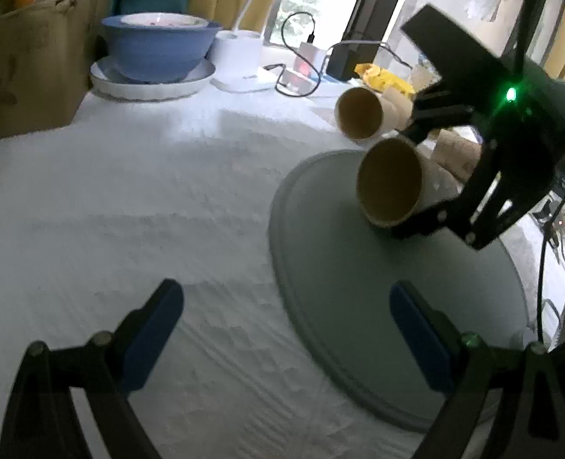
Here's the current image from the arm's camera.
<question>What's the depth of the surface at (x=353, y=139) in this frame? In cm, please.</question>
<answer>Maybe 32.9cm.</answer>
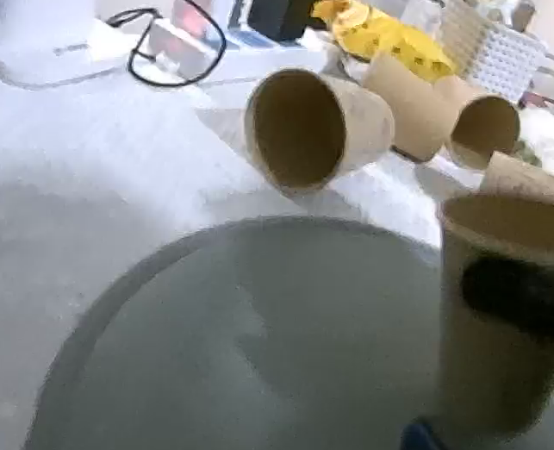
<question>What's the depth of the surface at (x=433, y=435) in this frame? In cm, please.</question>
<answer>Maybe 10.1cm.</answer>
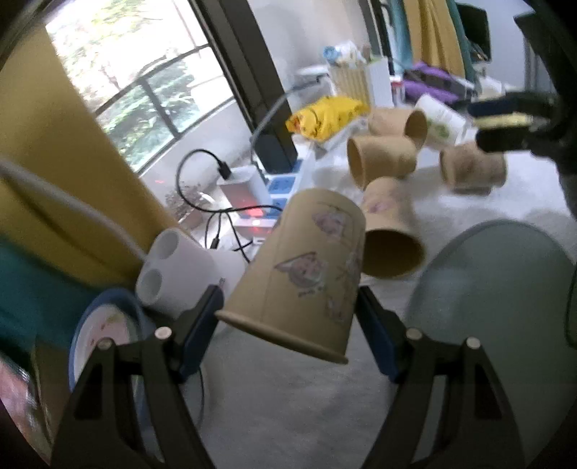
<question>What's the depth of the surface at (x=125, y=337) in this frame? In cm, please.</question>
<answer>Maybe 15.6cm.</answer>
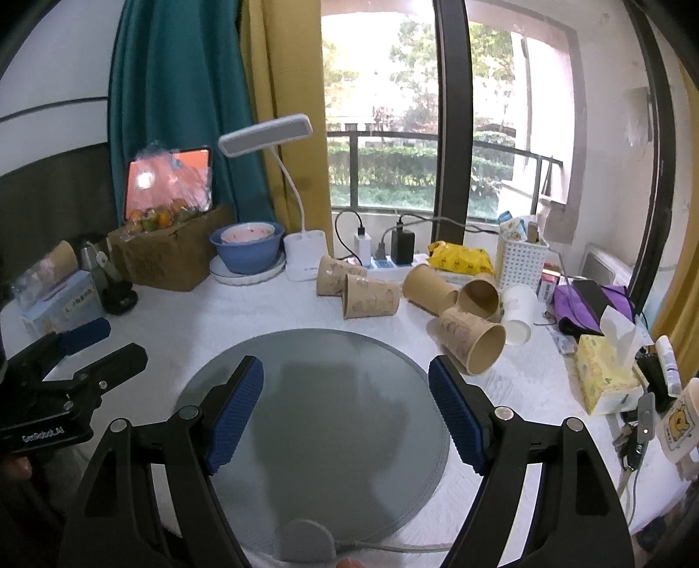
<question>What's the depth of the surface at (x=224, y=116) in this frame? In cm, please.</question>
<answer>Maybe 50.8cm.</answer>
